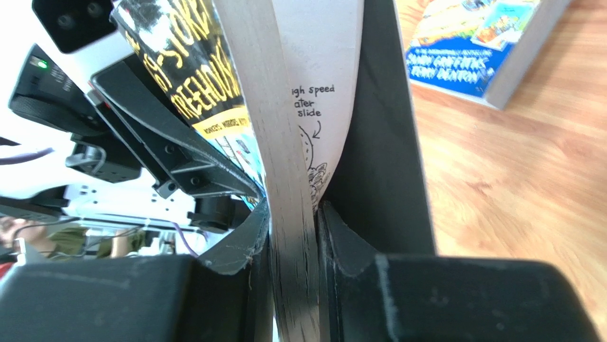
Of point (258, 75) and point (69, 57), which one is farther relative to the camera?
point (69, 57)

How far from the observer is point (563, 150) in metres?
0.234

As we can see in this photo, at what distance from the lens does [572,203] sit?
0.731 feet

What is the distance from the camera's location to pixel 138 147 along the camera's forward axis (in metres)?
0.217

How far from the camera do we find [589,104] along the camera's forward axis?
0.226 m

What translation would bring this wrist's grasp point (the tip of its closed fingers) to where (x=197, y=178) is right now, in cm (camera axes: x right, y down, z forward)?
(-7.5, -1.1, 7.6)

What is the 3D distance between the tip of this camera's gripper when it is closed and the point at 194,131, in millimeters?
86

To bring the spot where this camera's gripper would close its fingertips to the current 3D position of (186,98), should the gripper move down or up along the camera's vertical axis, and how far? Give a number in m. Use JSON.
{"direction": "up", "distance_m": 0.048}

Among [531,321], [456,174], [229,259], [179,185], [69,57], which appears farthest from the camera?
[456,174]

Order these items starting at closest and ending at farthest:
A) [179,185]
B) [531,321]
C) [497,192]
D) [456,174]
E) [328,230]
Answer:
[531,321] < [328,230] < [179,185] < [497,192] < [456,174]

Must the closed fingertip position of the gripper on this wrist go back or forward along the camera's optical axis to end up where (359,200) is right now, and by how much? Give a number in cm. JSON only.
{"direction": "back", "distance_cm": 1.9}

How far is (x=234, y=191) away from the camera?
205 millimetres

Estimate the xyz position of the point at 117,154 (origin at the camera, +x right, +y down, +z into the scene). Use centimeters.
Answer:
(-18.2, -1.5, 30.3)

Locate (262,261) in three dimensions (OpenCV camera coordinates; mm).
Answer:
(-10, 24, 81)

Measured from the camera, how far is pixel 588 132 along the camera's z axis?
22.4 centimetres

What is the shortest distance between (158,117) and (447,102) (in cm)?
28.7

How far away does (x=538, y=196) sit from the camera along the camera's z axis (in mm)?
241

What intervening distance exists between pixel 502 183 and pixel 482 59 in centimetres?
11.3

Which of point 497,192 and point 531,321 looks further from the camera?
point 497,192

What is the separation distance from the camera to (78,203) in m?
0.480

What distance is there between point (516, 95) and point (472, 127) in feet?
0.146

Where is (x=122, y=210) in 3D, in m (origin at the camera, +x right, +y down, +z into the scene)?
(-0.297, 0.067, 0.508)

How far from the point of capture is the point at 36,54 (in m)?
0.223

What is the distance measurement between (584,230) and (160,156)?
30.2 centimetres

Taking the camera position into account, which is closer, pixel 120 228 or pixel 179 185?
pixel 179 185

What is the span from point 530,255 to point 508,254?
0.016 meters

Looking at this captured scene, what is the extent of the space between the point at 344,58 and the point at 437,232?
0.254 m
